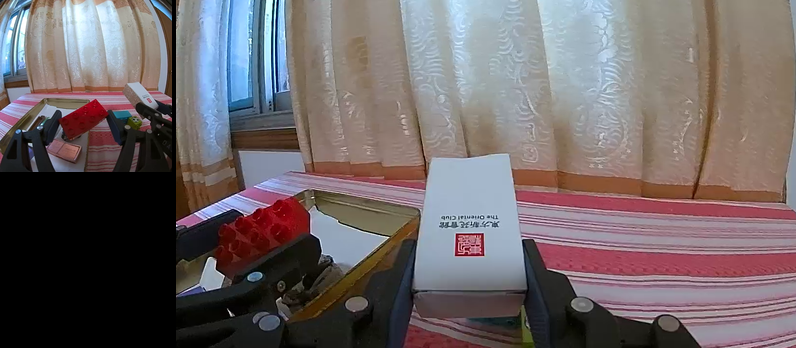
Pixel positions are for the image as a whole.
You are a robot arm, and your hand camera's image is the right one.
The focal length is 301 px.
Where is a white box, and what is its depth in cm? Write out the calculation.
Position in the image: (469, 224)
Endpoints: (417, 237), (520, 235)
Size in pixels = √((520 - 417)² + (237 - 235)²) = 103 px
Real size ≈ 4.0 cm
Depth = focal length × real size / size in pixels = 301 × 4.0 / 103 = 11.7 cm
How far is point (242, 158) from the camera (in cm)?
82.8
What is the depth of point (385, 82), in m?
0.525
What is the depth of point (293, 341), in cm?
6.1
